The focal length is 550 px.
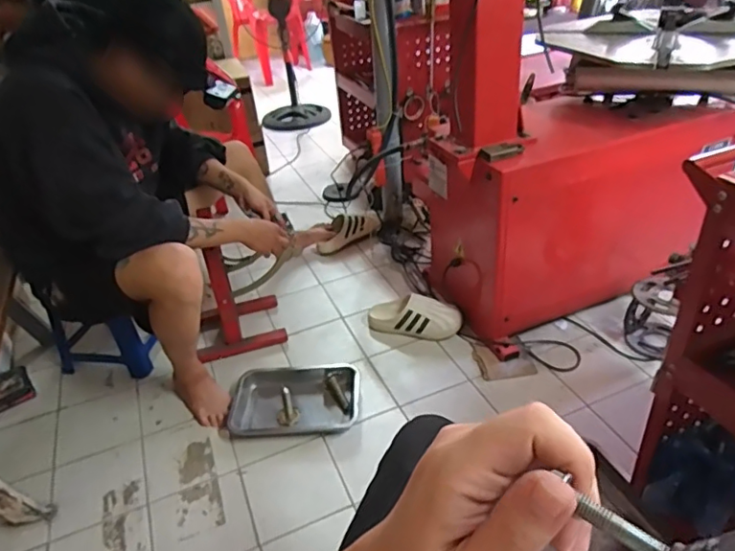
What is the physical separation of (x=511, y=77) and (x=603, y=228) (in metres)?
0.575

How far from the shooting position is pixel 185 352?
4.014 feet

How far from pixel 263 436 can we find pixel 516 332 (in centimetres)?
69.7

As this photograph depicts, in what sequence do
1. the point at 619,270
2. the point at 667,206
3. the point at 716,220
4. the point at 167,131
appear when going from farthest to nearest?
1. the point at 619,270
2. the point at 667,206
3. the point at 167,131
4. the point at 716,220

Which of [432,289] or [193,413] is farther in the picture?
[432,289]

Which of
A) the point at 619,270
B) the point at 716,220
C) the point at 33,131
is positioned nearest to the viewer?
the point at 716,220

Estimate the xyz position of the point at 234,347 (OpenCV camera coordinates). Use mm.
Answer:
(-361, 195, 1485)

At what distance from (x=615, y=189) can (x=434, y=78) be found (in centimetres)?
70.1

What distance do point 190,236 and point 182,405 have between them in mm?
465

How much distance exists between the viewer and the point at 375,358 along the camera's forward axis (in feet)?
4.907

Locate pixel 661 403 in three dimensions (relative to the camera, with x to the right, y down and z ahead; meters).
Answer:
(0.487, 0.213, 0.906)

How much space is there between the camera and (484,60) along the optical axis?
3.687 ft

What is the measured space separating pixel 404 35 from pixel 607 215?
0.816 meters

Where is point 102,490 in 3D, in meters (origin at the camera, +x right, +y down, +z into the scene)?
(-0.565, 0.457, 1.168)

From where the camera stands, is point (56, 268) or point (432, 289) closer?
point (56, 268)

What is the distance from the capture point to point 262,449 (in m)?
1.242

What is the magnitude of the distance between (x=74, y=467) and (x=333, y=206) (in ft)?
4.095

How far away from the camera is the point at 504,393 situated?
1.291 m

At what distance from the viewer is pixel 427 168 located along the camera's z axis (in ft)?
4.863

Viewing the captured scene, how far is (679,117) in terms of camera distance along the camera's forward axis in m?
1.294

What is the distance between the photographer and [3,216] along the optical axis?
115.7 cm

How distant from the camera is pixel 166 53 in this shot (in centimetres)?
111.2

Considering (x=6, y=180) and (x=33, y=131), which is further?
(x=6, y=180)
